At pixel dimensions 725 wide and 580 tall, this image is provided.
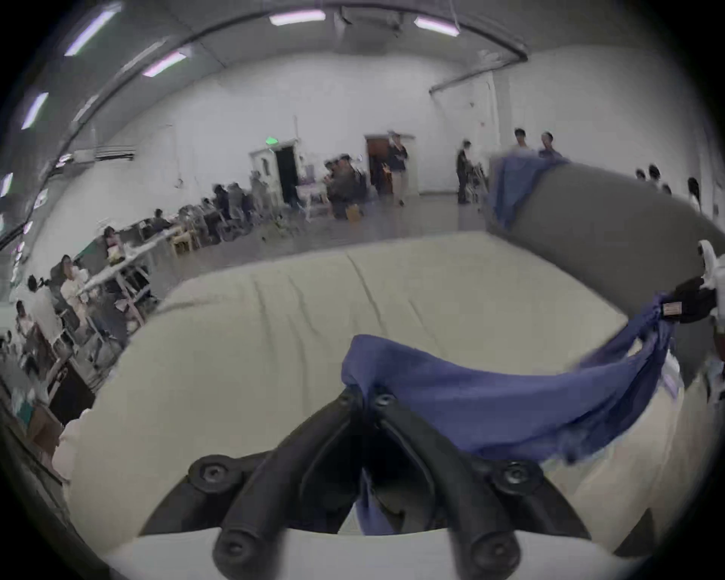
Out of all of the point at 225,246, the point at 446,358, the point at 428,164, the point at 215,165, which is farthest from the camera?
the point at 428,164

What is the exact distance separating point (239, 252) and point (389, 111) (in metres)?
6.102

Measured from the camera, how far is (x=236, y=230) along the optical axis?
12.971 ft

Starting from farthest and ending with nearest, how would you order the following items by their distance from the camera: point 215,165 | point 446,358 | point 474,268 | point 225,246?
1. point 215,165
2. point 225,246
3. point 474,268
4. point 446,358

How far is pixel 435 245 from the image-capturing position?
41.92 inches

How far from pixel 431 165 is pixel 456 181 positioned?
122.4 cm

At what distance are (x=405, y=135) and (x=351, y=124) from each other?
69.50 inches

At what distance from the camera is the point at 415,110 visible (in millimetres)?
5231

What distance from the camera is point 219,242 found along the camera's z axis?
12.798 ft

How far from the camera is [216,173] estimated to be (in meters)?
4.991

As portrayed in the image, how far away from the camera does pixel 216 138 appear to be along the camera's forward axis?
174.09 inches

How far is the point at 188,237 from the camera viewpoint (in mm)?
3580

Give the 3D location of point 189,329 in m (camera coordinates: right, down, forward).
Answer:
(-0.626, 0.139, 0.609)

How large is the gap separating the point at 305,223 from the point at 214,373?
389.5cm

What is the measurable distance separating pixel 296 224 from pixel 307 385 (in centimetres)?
395.8

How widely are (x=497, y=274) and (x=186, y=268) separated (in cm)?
417.1

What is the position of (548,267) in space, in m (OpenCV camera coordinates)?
(0.868, -0.108, 0.757)

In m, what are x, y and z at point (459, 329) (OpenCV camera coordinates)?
(0.256, 0.101, 0.526)

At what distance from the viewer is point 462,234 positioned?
1.207m

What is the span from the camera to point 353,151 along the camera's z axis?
5.685m

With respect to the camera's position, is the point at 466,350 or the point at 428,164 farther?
the point at 428,164

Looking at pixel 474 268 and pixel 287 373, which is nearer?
pixel 287 373
